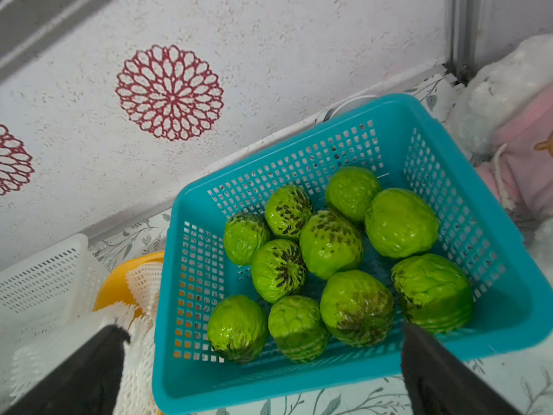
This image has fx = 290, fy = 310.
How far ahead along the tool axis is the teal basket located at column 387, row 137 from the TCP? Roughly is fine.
~30 centimetres
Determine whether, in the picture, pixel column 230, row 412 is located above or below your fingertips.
below
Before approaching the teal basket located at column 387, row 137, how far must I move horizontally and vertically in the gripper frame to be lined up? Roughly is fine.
right 16 centimetres, down 3 centimetres
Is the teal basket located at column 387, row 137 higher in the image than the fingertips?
yes
